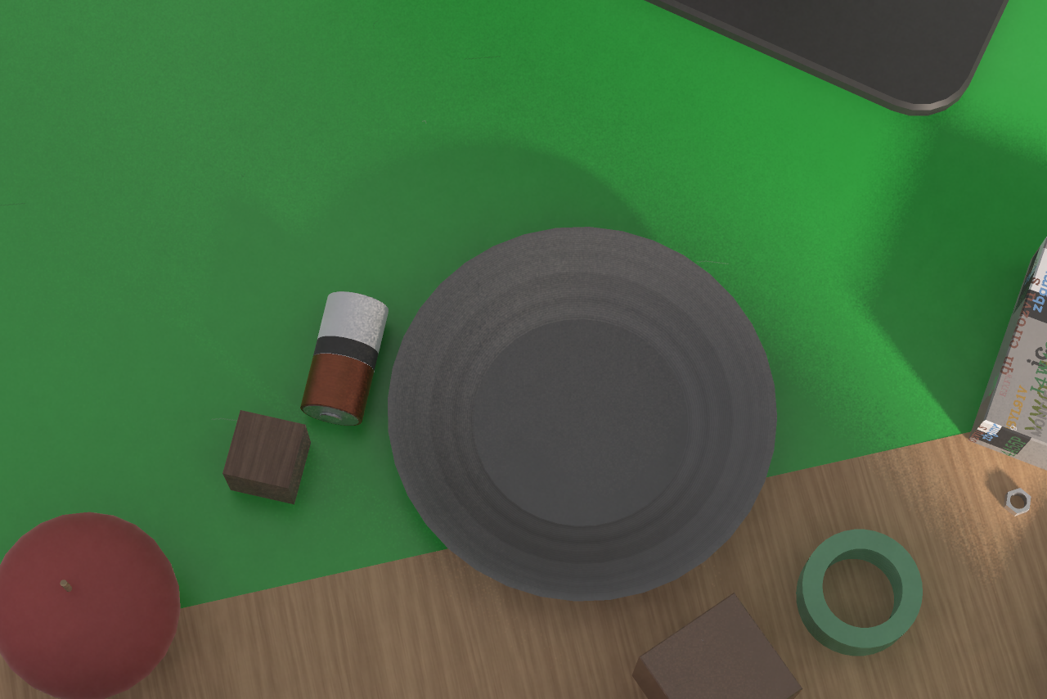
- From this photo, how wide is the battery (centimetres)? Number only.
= 2.5
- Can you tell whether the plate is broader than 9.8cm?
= yes
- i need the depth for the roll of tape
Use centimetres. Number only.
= 85.2
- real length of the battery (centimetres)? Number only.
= 5.4
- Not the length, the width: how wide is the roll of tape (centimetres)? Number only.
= 4.8
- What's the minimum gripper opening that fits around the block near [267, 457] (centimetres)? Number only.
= 3.1
